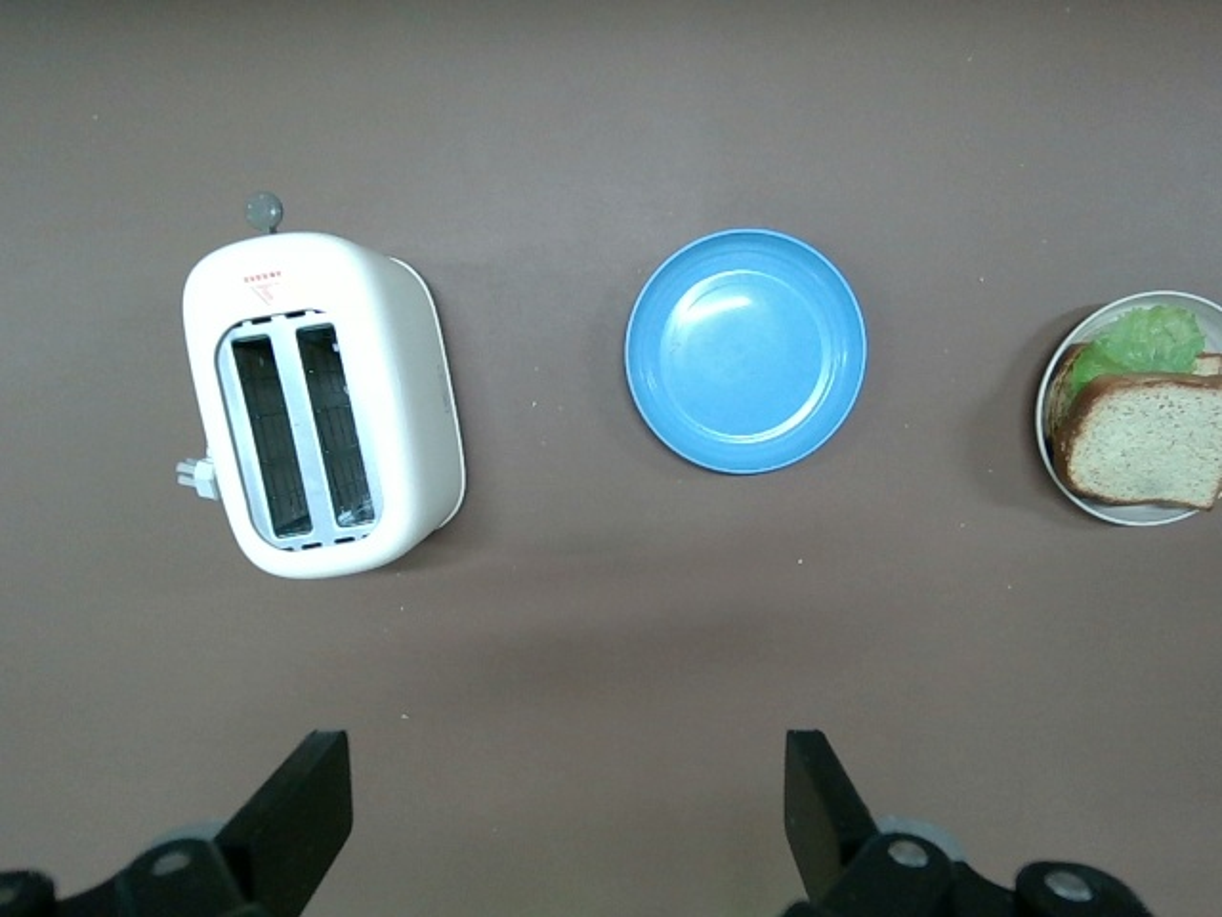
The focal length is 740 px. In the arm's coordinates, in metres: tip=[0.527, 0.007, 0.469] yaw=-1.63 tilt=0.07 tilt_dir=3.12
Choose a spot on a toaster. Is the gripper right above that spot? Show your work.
Toaster: pixel (333, 467)
Going straight down, the gripper lands at: (603, 453)
Gap right in the image ≈ -0.175 m
Gap up in the image ≈ 0.016 m
Image right, in the arm's axes = (cos(yaw), sin(yaw)) = (cos(-1.63), sin(-1.63)) = (-0.059, -0.998)
Image up, in the arm's axes = (-sin(yaw), cos(yaw)) = (0.998, -0.059)
Move = gap right × image right + gap up × image up = -0.175 × (-0.059, -0.998) + 0.016 × (0.998, -0.059) = (0.026, 0.174) m
New position = tip + move = (0.527, 0.007) + (0.026, 0.174) = (0.553, 0.181) m
Distance to move = √(0.026² + 0.174²) = 0.176 m
Lined up (within 0.02 m)? 0.176 ≥ 0.02, so no
